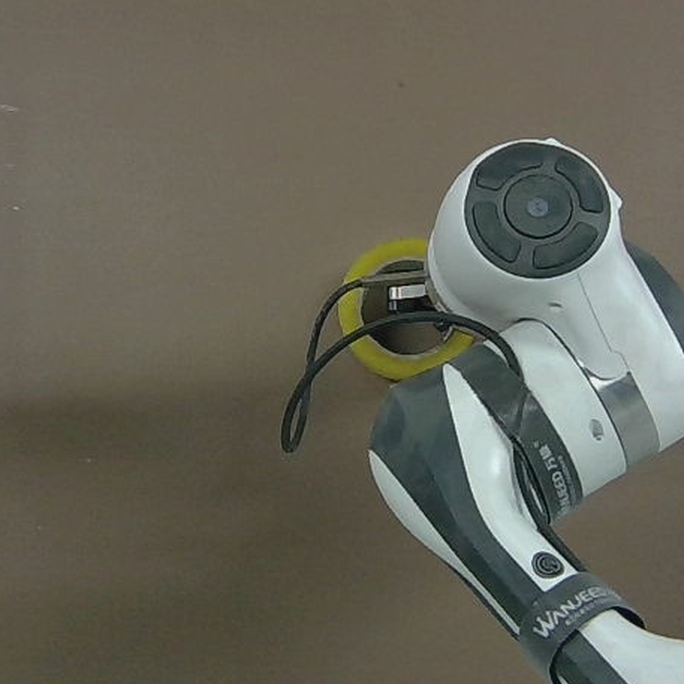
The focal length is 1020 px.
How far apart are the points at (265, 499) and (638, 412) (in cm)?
41.8
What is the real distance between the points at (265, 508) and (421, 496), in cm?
37.4
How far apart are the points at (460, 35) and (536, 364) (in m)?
0.461
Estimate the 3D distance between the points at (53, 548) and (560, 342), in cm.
52.0
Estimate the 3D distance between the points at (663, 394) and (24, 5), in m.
0.663
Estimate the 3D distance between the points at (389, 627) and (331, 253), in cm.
31.0
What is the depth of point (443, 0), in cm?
88.6
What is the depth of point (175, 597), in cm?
83.8
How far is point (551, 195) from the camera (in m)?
0.480
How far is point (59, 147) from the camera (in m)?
0.876
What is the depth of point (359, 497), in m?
0.842
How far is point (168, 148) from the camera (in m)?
0.873
